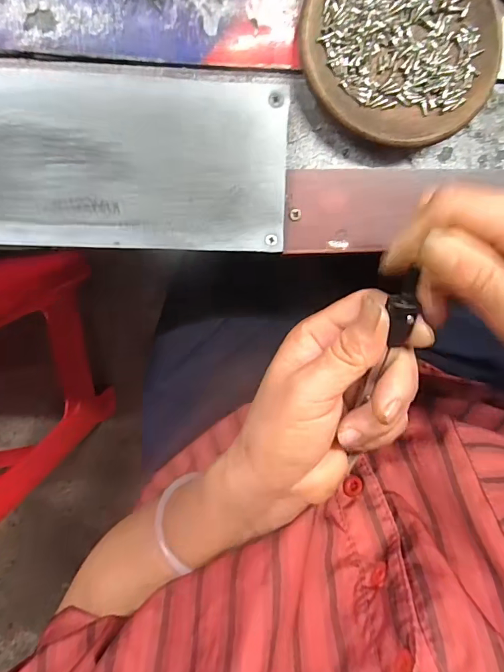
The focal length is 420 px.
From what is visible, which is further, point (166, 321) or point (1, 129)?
point (166, 321)

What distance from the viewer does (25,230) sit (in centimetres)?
22.9

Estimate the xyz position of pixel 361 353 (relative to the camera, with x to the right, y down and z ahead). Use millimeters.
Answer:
(52, 6, 198)

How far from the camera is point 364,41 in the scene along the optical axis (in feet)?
0.702

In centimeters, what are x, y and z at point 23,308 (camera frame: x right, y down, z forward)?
(-33.0, -4.6, 63.2)

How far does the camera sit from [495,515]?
0.233 m

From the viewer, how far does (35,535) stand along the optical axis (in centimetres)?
99.3

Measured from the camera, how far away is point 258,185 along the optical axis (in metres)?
0.233

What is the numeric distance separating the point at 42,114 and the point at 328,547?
28.9 centimetres

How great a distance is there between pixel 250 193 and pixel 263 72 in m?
0.072

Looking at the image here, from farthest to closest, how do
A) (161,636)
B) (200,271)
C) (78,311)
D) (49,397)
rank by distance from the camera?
(78,311)
(49,397)
(200,271)
(161,636)

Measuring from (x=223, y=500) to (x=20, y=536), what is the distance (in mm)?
923

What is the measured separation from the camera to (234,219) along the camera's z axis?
0.777 feet

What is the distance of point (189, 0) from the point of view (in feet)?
0.690

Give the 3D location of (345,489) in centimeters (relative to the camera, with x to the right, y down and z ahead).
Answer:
(6.3, 9.7, 29.3)

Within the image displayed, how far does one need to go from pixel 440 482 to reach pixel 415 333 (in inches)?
4.48

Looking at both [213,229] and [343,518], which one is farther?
[343,518]

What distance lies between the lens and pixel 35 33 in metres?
0.212

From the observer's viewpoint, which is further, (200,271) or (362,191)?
(200,271)

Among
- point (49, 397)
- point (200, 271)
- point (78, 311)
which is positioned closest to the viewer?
point (200, 271)

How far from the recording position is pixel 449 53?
0.219 metres

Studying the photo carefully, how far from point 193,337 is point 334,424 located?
0.179 m

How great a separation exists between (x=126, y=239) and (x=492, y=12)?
0.244 metres
